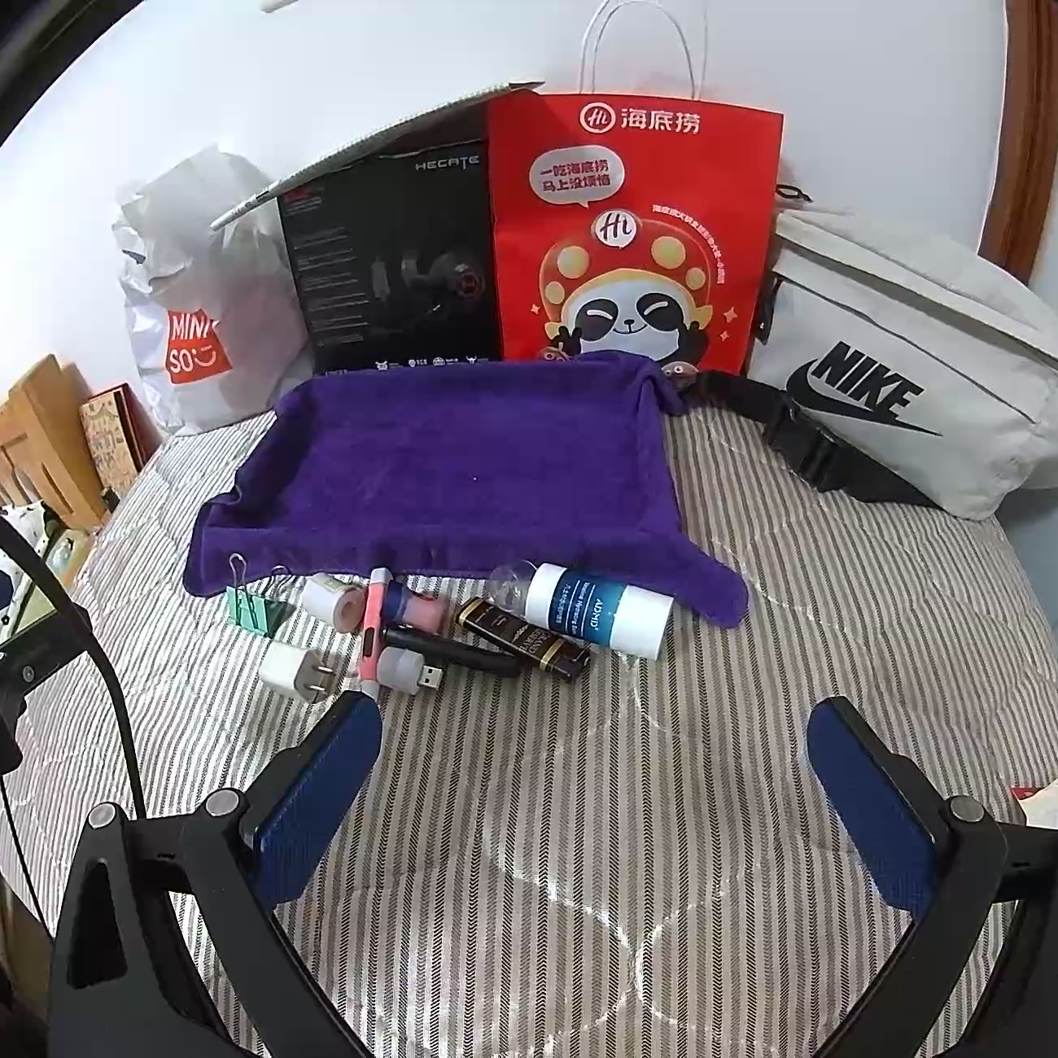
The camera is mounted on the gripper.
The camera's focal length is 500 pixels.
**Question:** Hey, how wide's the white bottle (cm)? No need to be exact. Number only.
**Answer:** 3

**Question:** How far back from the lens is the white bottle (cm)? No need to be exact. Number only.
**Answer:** 26

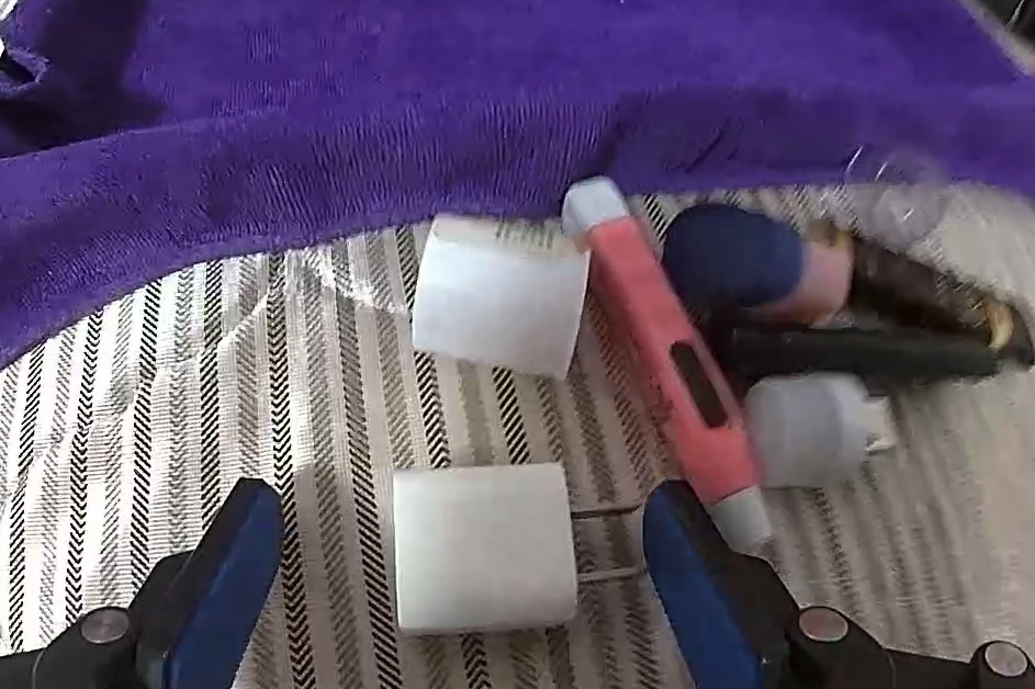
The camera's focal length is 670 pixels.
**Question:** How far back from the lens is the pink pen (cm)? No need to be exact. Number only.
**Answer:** 11

